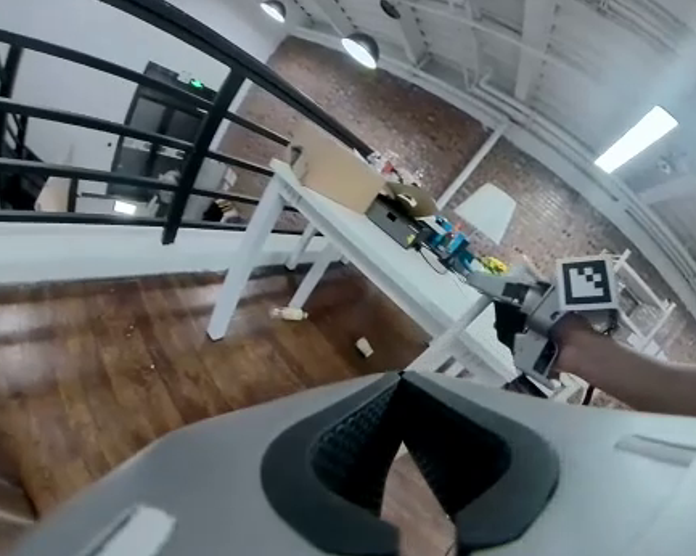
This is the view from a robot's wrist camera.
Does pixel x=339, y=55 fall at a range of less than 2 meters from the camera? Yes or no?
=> No
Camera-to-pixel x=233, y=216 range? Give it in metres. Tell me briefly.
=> Pixel x=233, y=216 is at a depth of 4.91 meters.
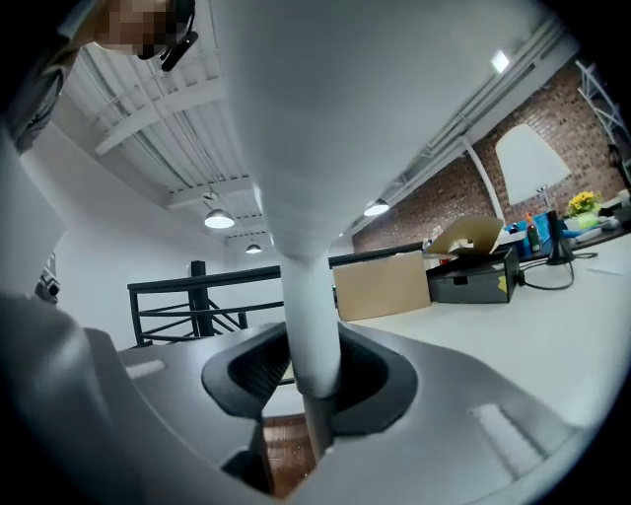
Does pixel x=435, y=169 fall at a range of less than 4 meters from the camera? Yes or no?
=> Yes
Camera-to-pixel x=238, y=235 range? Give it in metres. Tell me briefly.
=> Pixel x=238, y=235 is at a depth of 5.72 meters.
